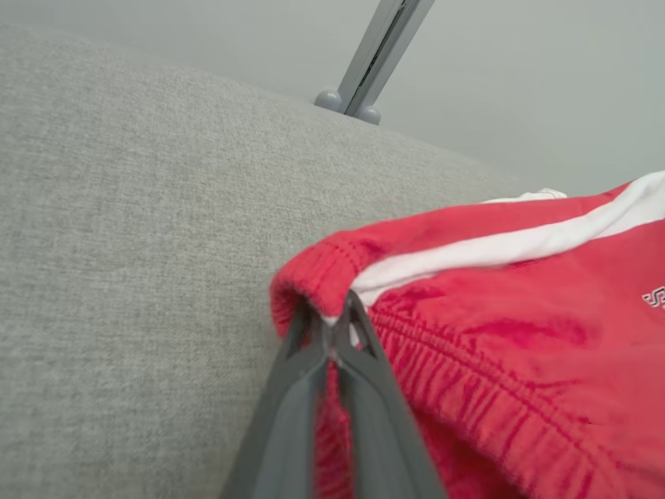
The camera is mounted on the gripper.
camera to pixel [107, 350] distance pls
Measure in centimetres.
10.2 cm
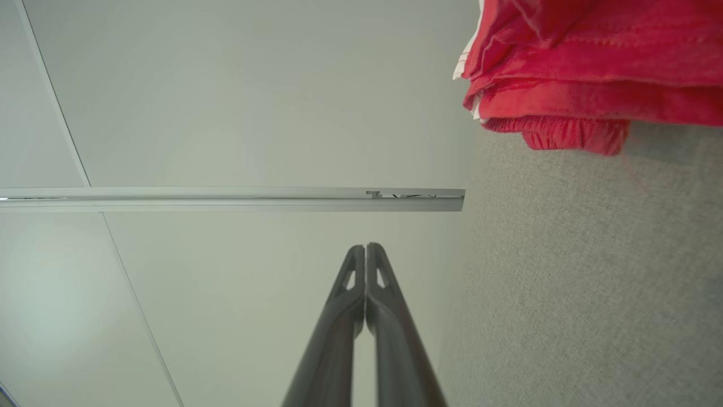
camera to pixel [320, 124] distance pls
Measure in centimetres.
68.0 cm
